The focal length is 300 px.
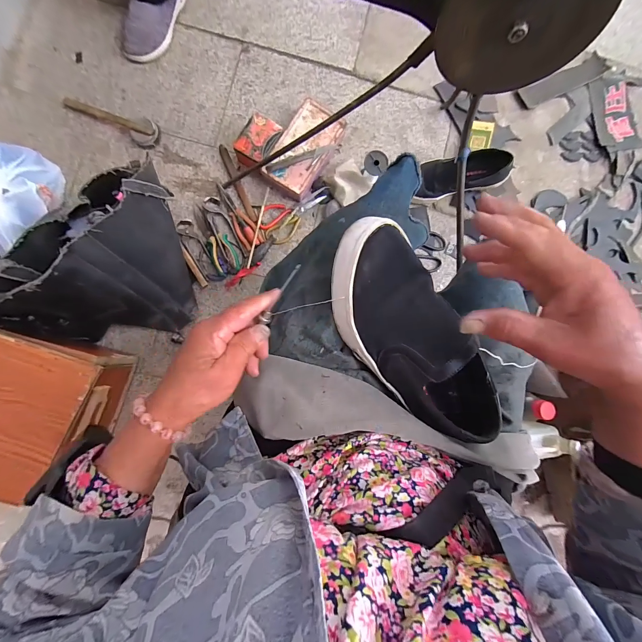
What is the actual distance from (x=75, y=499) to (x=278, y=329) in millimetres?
218

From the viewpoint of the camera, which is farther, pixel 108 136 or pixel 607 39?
pixel 607 39

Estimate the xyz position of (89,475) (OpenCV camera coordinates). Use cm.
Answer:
(-17.8, 11.9, 23.0)

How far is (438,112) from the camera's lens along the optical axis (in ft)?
2.72

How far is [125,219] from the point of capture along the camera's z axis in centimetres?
53.9

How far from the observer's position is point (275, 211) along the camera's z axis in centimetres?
79.7

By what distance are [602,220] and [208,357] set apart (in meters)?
1.11

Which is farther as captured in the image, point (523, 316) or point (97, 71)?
point (97, 71)

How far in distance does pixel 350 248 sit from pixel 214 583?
0.26 metres

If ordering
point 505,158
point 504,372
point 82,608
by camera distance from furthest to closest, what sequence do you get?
point 505,158 → point 504,372 → point 82,608

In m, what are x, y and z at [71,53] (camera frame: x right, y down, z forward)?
(-0.645, -0.693, 0.769)

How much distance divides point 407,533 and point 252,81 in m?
1.03

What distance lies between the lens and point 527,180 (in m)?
0.84

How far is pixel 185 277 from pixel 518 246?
691 mm

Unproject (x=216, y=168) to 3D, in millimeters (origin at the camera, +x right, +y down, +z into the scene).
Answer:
(-278, -406, 793)

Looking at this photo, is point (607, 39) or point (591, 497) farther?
point (607, 39)

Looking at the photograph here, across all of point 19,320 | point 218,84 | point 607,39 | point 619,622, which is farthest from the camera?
point 607,39

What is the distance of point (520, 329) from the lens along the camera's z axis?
0.662ft

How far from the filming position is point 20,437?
0.55 m

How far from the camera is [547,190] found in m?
0.86

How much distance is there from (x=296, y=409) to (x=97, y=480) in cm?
16.8

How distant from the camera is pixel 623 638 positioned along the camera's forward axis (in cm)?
17.7

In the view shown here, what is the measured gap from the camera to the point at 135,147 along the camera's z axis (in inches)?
30.92
